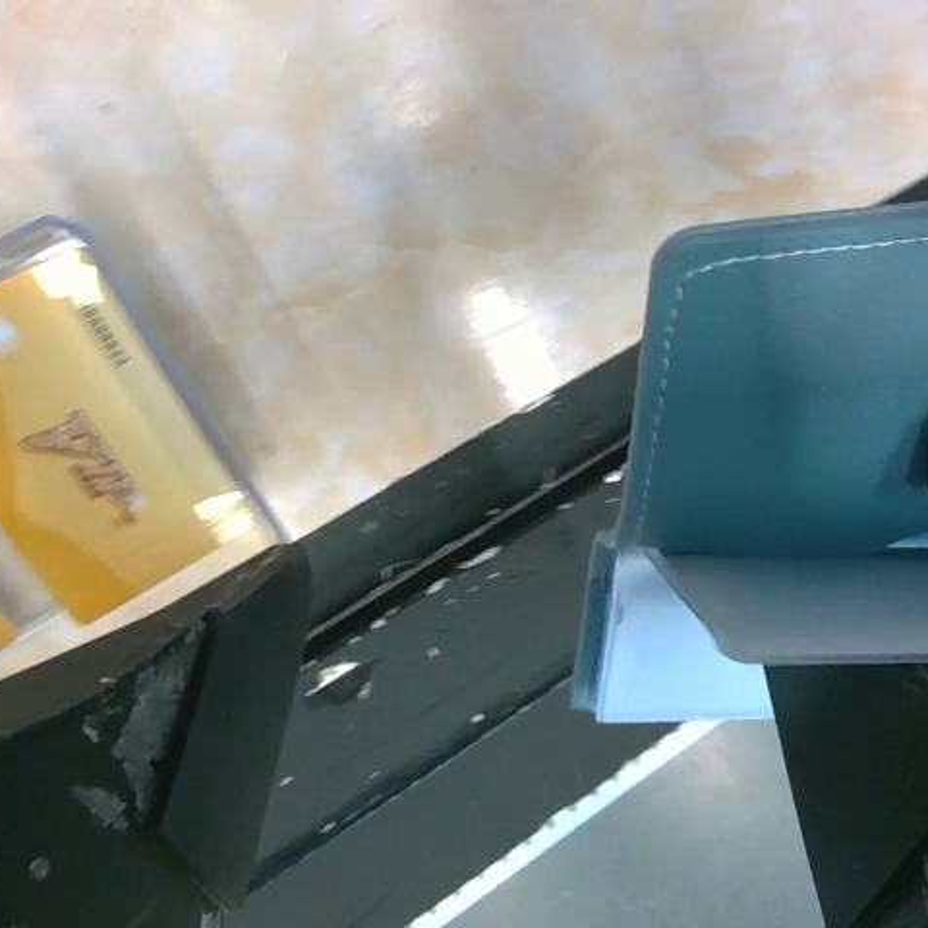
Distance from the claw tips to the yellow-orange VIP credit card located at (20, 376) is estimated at 6 inches.
